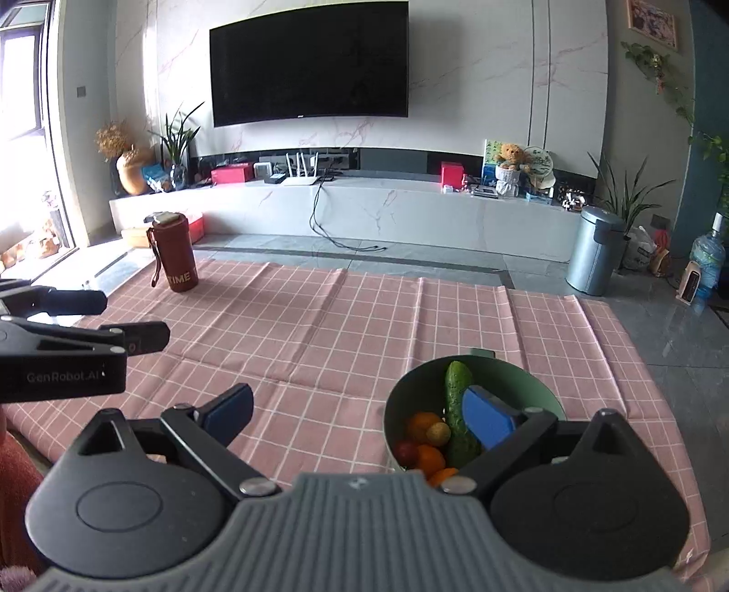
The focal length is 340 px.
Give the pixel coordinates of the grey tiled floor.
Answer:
[661, 328]

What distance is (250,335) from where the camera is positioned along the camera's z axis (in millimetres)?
552

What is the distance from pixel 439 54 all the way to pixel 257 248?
1515 mm

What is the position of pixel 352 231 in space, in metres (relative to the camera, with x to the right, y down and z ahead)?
(-0.039, -0.427, 1.899)

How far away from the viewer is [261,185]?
74.17 inches

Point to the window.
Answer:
(23,78)

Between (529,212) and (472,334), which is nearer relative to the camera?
(472,334)

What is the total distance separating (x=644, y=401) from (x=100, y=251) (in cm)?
295.8

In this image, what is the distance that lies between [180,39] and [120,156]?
0.955 metres

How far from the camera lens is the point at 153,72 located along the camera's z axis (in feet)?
5.512

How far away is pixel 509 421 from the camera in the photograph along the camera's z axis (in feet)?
0.297

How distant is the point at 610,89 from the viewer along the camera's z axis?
1.294 m

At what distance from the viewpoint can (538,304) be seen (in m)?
0.625

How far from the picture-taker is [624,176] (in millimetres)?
1518

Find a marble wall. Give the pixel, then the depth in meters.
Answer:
(479, 68), 1.456 meters

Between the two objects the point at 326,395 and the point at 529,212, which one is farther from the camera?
the point at 529,212

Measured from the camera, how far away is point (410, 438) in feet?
1.165

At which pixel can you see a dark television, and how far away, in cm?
(310, 64), 152.7 cm

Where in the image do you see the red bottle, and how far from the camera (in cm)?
[176,257], 63.6 cm

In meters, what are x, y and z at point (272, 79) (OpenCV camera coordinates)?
(-0.505, -1.312, 1.607)

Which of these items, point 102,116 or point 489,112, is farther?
point 102,116

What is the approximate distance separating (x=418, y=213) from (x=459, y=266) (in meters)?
0.361

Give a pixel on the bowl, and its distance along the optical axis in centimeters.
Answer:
[538,387], 34.4 centimeters
